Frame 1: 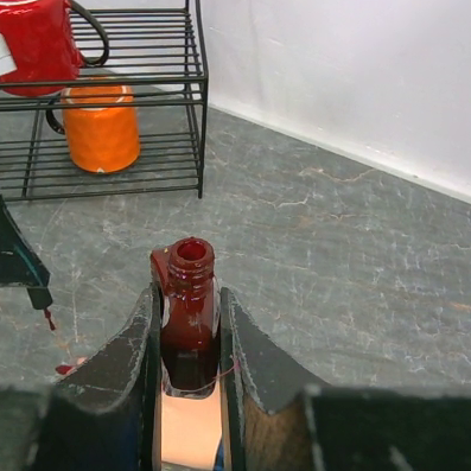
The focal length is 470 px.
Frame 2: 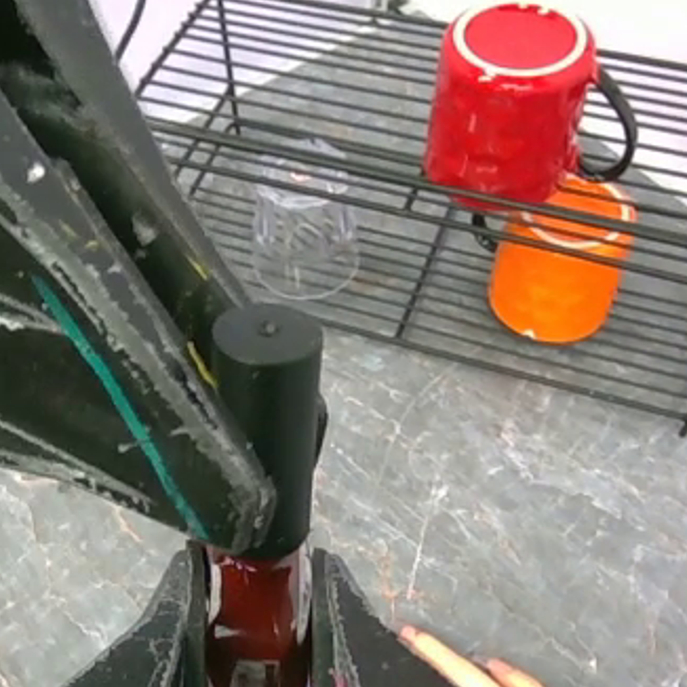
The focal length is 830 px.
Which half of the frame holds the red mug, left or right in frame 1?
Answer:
left
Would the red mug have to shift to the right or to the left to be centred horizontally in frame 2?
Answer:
left
